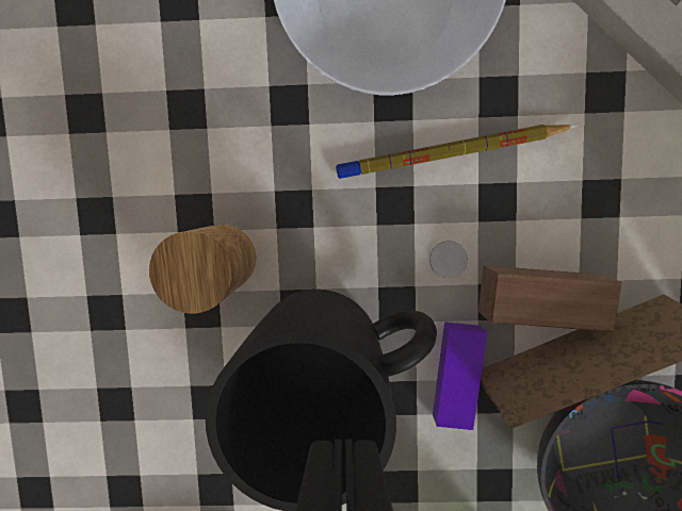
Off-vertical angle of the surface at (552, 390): 13 degrees
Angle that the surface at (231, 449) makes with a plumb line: 0 degrees
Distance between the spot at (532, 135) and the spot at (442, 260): 8.4 centimeters
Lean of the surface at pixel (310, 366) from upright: 90 degrees
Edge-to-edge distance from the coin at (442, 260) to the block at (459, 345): 2.7 centimeters
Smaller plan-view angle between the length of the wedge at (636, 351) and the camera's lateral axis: 24 degrees
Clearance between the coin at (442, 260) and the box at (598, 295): 1.0 centimeters
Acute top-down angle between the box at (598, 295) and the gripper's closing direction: 5 degrees
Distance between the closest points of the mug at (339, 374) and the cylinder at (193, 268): 2.1 centimeters
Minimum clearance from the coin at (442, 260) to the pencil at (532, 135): 4.7 centimeters
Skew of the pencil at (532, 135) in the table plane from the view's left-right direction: 11 degrees
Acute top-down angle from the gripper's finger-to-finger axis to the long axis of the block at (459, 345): 84 degrees
